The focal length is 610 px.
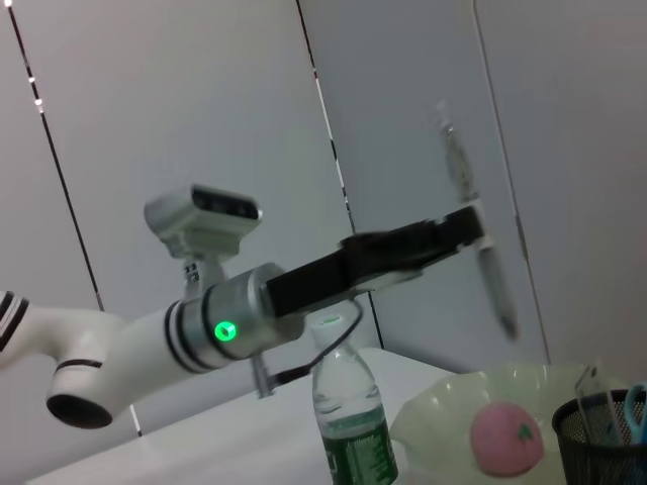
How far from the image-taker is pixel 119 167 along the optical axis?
852 mm

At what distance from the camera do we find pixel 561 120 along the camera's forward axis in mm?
549

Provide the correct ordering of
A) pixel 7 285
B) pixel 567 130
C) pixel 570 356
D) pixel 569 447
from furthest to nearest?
pixel 7 285
pixel 570 356
pixel 567 130
pixel 569 447

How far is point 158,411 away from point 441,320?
42.4 centimetres

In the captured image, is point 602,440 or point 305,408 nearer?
point 602,440

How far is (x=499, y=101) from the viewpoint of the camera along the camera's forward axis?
2.009ft

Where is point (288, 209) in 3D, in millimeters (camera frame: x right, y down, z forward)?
(-65, -53, 951)

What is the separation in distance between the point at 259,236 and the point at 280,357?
19.1cm

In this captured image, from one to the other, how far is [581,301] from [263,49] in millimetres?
596

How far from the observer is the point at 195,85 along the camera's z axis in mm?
891

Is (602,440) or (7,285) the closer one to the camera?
(602,440)

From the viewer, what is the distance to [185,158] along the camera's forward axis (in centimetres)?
88.7

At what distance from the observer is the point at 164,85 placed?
0.874 m

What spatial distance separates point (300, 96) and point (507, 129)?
42.4 centimetres

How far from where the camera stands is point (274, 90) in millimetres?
938

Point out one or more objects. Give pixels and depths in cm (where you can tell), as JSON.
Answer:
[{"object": "clear pen", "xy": [483, 265]}, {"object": "pale fruit plate", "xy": [438, 412], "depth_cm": 61.4}, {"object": "pink peach", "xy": [502, 440], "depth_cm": 54.0}]

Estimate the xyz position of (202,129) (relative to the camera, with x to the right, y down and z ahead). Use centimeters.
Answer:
(-18.6, -16.7, 89.5)

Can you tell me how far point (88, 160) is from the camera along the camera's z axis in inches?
32.93
